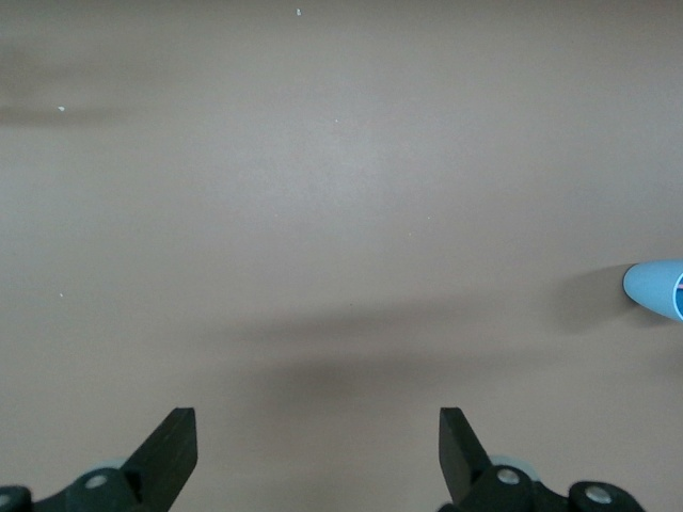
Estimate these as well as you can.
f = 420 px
The vector from the spot at pixel (630, 305) to the blue cup at (656, 290) has a length of 0.06 meters.
A string stretched from the spot at pixel (469, 99) to the spot at pixel (548, 216) would measure 0.19 meters.
Seen from the camera, the blue cup at (656, 290) lies at a depth of 0.52 meters.
